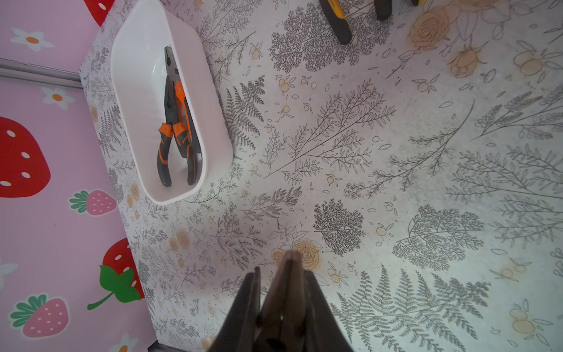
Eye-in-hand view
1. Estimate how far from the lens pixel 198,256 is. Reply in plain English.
Approximately 38.3 centimetres.
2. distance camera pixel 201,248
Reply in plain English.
Roughly 37.5 centimetres.
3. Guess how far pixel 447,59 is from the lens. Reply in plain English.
16.7 centimetres, roughly.
